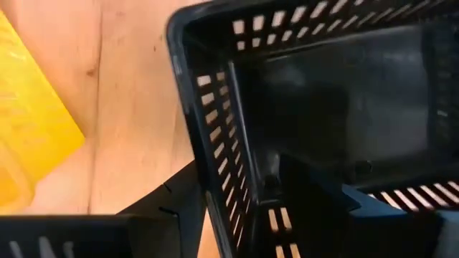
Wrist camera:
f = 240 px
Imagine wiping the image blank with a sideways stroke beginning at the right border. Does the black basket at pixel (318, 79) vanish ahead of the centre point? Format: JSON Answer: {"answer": "yes"}
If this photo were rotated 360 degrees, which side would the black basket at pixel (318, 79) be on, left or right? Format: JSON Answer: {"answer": "right"}
